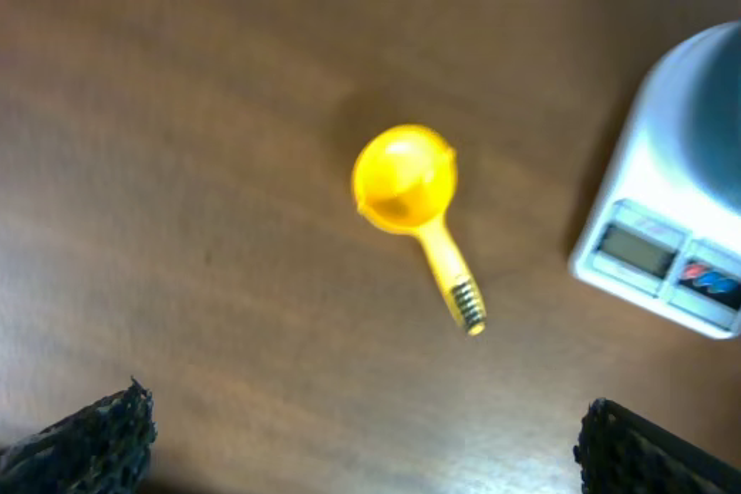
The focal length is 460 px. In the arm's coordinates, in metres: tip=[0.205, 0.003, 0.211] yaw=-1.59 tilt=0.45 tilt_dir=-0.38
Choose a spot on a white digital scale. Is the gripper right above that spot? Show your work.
White digital scale: pixel (681, 256)
Spot straight below the gripper: (316, 294)
Offset right in the image: about 0.272 m
Offset up in the image: about 0.028 m
Image right, in the arm's axes = (cos(yaw), sin(yaw)) = (cos(-1.59), sin(-1.59)) = (-0.019, -1.000)
Image up, in the arm's axes = (-sin(yaw), cos(yaw)) = (1.000, -0.019)
Move = offset right * image right + offset up * image up = 0.272 * (-0.019, -1.000) + 0.028 * (1.000, -0.019) = (0.023, -0.273) m
Goal = tip + move = (0.205, 0.003) + (0.023, -0.273) = (0.228, -0.270) m
Distance to move = sqrt(0.023^2 + (-0.273)^2) = 0.274 m
Lined up (within 0.02 m)? 0.274 >= 0.02, so no
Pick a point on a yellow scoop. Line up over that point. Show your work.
Yellow scoop: pixel (404, 177)
Spot straight below the gripper: (316, 294)
Offset right in the image: about 0.056 m
Offset up in the image: about 0.079 m
Image right, in the arm's axes = (cos(yaw), sin(yaw)) = (cos(-1.59), sin(-1.59)) = (-0.019, -1.000)
Image up, in the arm's axes = (-sin(yaw), cos(yaw)) = (1.000, -0.019)
Move = offset right * image right + offset up * image up = 0.056 * (-0.019, -1.000) + 0.079 * (1.000, -0.019) = (0.078, -0.058) m
Goal = tip + move = (0.205, 0.003) + (0.078, -0.058) = (0.283, -0.055) m
Distance to move = sqrt(0.078^2 + (-0.058)^2) = 0.097 m
Lined up already (within 0.02 m)? 0.097 >= 0.02, so no
